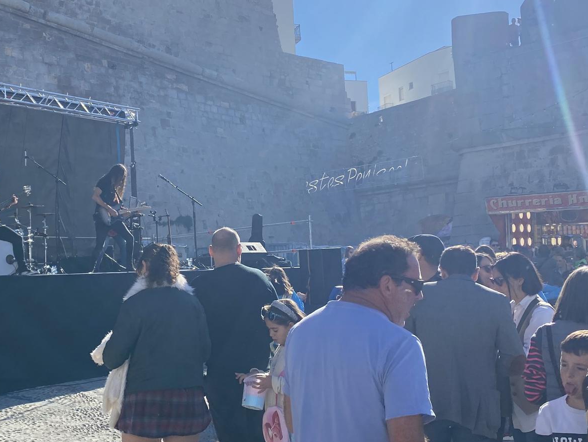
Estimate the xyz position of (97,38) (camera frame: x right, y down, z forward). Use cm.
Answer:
(-560, -519, 1894)

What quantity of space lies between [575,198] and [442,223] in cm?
387

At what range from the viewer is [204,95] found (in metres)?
22.2

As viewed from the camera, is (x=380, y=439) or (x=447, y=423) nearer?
(x=380, y=439)

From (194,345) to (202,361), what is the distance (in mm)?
109

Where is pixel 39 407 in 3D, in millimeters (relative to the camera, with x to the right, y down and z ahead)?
(-2365, 1728, 6170)

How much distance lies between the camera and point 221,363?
3614mm

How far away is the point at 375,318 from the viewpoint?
203 cm

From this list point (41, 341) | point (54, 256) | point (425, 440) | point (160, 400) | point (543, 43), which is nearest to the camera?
point (425, 440)

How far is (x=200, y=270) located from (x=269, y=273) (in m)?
4.46

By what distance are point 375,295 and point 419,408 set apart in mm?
371

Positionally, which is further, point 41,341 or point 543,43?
point 543,43

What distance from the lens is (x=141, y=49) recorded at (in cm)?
2003

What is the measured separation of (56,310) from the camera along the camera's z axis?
7.25 metres

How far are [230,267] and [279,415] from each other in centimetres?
88

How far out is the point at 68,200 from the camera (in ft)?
40.0

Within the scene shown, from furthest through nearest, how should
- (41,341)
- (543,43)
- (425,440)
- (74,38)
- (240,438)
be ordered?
(543,43)
(74,38)
(41,341)
(240,438)
(425,440)

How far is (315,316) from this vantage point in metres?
2.16

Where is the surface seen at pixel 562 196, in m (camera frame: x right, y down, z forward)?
(6.15, -0.58, 16.40)

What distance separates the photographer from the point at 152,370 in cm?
301

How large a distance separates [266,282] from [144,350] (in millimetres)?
978

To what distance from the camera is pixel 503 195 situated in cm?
2028

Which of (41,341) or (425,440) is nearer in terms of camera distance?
(425,440)
